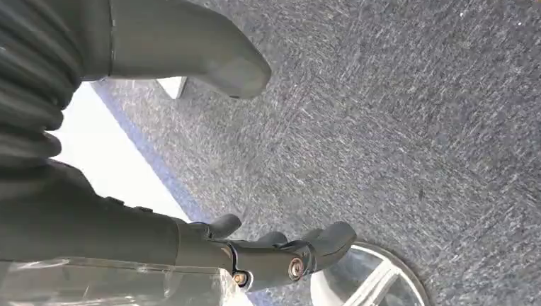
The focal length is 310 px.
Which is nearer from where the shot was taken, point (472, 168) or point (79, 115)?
point (472, 168)

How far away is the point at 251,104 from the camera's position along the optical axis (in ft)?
3.275

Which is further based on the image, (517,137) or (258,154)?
(258,154)

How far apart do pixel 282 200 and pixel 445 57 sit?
0.583 metres

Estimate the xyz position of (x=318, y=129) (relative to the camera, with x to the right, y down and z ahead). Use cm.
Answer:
(13.3, -6.4, 85.4)

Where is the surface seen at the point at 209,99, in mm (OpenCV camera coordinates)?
(-221, -195, 1123)

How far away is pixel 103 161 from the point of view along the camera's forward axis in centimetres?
138.0

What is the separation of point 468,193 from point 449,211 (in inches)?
2.27

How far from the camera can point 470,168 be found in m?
0.633

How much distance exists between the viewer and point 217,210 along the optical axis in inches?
46.20

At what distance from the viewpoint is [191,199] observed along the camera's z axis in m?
1.270

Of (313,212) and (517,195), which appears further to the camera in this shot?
(313,212)

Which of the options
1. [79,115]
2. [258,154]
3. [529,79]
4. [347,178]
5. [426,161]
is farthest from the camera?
[79,115]

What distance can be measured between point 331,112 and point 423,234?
373 millimetres

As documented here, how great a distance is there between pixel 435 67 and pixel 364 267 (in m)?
0.519

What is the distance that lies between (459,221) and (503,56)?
0.344m

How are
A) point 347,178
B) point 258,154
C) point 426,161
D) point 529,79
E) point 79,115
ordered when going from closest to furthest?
point 529,79
point 426,161
point 347,178
point 258,154
point 79,115

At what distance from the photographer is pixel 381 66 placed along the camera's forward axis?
2.378 feet

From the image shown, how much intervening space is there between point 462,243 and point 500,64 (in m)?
0.377

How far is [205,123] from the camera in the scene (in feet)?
3.794

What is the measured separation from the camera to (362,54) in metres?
0.749

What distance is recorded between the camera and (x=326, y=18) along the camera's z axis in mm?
796

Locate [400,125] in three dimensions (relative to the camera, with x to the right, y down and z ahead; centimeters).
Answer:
(30.4, -6.4, 71.3)
